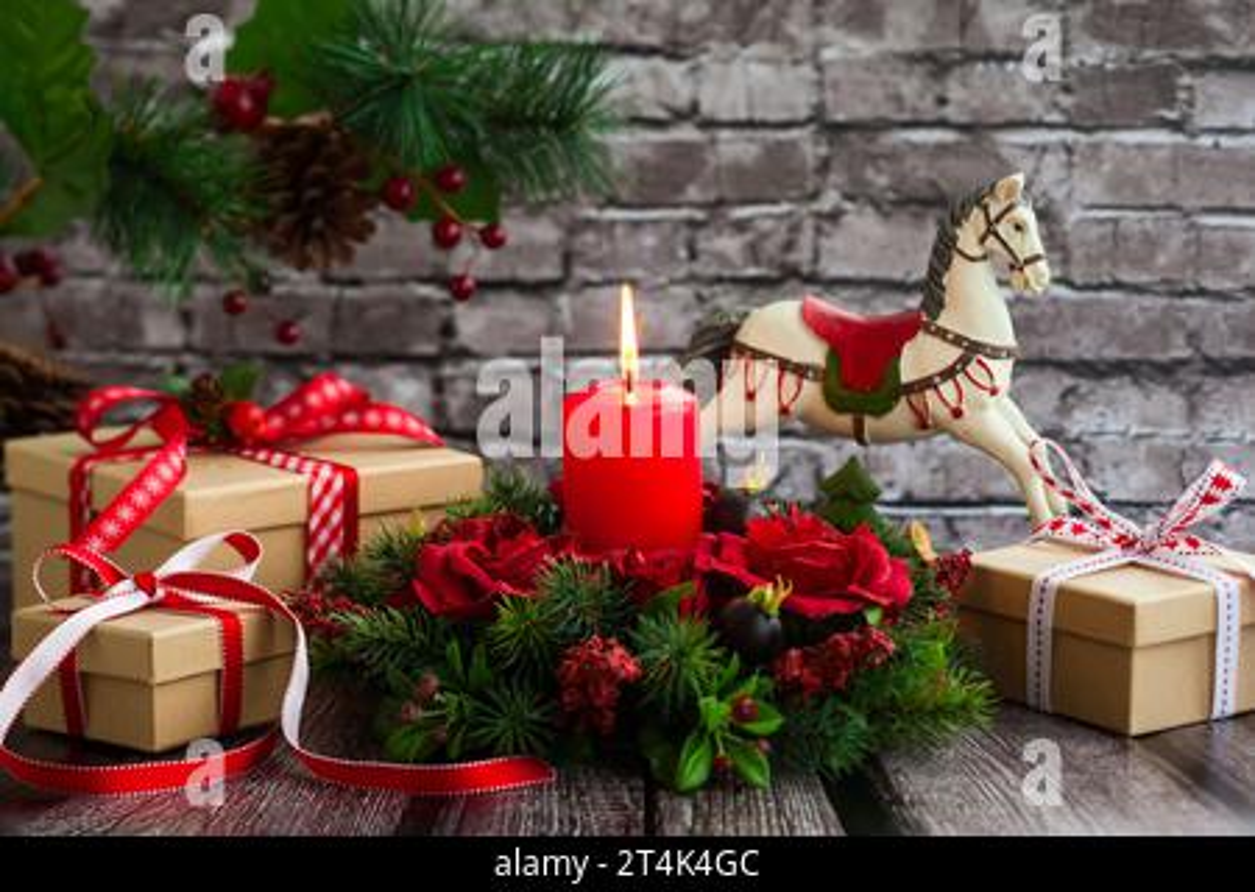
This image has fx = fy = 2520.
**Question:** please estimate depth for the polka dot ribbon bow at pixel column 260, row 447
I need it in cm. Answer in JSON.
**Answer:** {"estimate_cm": 139.7}

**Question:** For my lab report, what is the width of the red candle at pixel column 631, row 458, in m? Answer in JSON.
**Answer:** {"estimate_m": 0.064}

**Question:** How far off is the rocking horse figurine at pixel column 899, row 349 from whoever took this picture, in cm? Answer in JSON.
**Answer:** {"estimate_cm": 134.5}

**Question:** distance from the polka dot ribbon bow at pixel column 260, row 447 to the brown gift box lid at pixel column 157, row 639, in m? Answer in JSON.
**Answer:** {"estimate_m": 0.264}

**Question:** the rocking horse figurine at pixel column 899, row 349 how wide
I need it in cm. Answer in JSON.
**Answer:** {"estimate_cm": 19.5}

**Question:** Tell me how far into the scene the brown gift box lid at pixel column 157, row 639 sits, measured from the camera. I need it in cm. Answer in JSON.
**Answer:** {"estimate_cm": 114.8}

